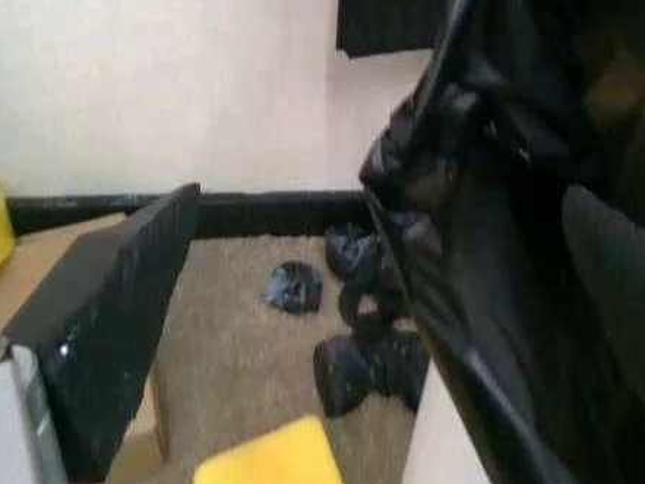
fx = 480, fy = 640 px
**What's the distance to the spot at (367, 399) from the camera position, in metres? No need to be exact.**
0.47 m

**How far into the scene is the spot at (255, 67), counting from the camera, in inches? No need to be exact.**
18 in

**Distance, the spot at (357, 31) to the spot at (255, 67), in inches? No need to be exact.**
5 in

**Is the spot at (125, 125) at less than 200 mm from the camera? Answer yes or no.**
No

